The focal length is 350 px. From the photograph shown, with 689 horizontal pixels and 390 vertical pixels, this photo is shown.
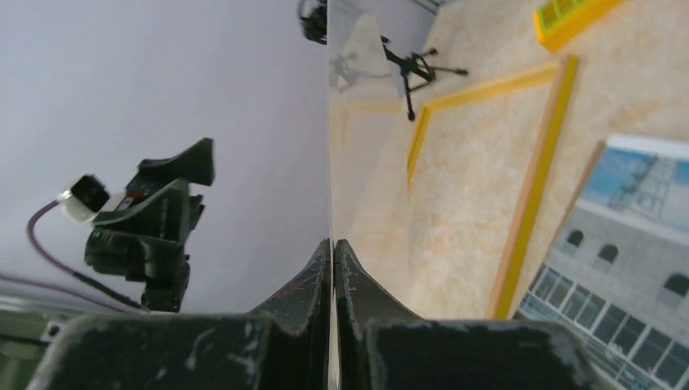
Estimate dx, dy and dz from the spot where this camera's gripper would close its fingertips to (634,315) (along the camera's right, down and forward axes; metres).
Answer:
(0.265, 0.086, 0.163)

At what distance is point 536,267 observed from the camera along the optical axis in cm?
41.7

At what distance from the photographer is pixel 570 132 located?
43.1cm

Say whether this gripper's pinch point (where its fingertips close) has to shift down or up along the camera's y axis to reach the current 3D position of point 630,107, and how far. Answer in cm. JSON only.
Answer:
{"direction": "up", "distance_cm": 11.8}

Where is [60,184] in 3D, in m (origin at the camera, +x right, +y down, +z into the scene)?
(-0.627, -0.029, 0.765)

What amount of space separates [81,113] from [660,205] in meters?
0.97

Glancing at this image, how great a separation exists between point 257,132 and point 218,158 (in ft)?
0.38

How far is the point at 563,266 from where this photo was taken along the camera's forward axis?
1.260 ft

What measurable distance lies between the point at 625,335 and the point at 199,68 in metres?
0.86

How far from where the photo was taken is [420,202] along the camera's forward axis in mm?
678

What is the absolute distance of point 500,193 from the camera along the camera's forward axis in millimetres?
503

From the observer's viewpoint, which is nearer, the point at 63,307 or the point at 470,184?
the point at 470,184

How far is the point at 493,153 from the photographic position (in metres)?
0.54

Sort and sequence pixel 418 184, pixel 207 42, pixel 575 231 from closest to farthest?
pixel 575 231 → pixel 418 184 → pixel 207 42

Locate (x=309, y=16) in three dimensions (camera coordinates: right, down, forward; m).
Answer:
(-0.065, -0.328, 0.635)

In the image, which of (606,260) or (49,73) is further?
(49,73)

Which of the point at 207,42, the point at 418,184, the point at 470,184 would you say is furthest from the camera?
the point at 207,42

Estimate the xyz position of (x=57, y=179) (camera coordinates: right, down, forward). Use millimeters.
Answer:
(-631, -38, 761)

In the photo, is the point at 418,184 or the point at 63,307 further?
the point at 63,307

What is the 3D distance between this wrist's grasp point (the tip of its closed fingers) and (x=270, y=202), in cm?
78.9

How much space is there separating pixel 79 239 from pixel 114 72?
15.36 inches

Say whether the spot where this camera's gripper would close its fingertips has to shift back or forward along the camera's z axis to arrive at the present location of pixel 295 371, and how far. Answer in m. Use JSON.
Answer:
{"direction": "back", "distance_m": 0.099}

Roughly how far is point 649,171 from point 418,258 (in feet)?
1.18

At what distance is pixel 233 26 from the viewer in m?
0.79

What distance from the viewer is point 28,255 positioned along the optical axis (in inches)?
30.84

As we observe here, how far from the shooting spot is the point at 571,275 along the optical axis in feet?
1.22

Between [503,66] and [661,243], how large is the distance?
14.78 inches
